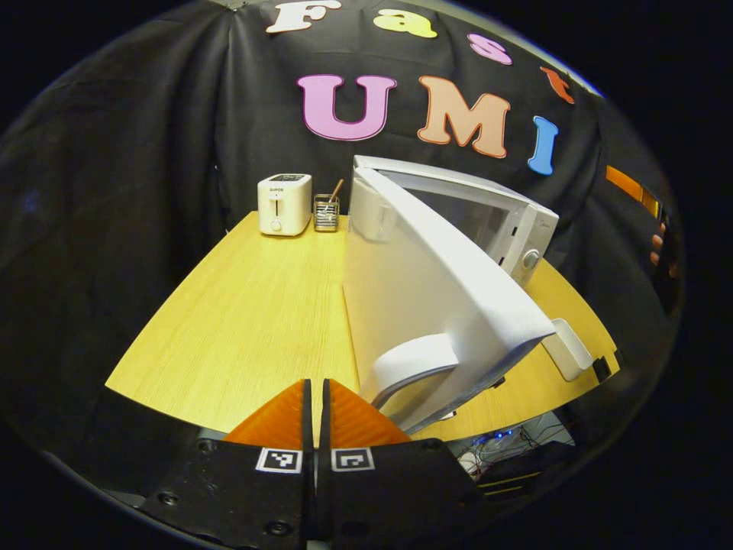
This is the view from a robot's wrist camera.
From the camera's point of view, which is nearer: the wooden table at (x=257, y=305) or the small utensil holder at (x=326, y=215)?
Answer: wooden table
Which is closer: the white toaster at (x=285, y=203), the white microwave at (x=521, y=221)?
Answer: white microwave
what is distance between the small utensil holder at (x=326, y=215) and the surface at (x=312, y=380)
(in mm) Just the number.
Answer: 515
